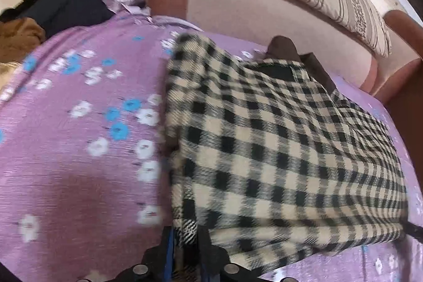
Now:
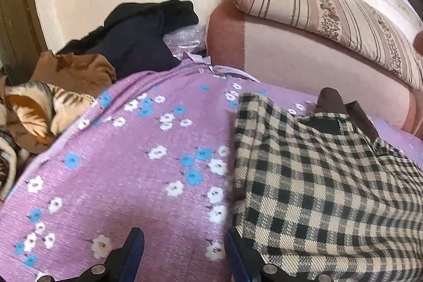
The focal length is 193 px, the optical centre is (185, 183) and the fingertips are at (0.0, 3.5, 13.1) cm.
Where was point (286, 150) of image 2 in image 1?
[228, 94]
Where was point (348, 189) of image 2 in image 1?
[304, 140]
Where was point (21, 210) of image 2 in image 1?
out of view
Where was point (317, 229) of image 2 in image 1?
[272, 186]
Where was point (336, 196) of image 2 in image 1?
[291, 148]
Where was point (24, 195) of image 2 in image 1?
out of view
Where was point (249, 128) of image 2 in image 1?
[185, 69]
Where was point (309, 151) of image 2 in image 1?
[257, 96]
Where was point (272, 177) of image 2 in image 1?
[212, 121]
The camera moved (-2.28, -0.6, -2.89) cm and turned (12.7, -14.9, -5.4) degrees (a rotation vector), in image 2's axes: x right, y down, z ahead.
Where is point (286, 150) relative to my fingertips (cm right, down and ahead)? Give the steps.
Match in image 1: (228, 94)
Lens distortion: too large to triangulate
Depth by eye ~ 20.1 cm
Right of the camera ~ 11.8 cm
Down from the camera ~ -3.8 cm
Offset = (right, down, depth) - fingertips = (11.8, -3.8, 20.1) - (0.0, 3.5, 13.1) = (11.8, -7.3, 7.0) cm
Between the fingers? no
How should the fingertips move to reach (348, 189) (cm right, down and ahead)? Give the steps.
Match in image 1: (304, 140)
Lens distortion: too large to triangulate
Depth by eye ~ 15.6 cm
Right of the camera ~ 18.0 cm
Down from the camera ~ 0.6 cm
Offset = (right, down, depth) - fingertips = (18.0, 0.6, 15.6) - (0.0, 3.5, 13.1) = (18.0, -2.9, 2.5) cm
Between the fingers? no
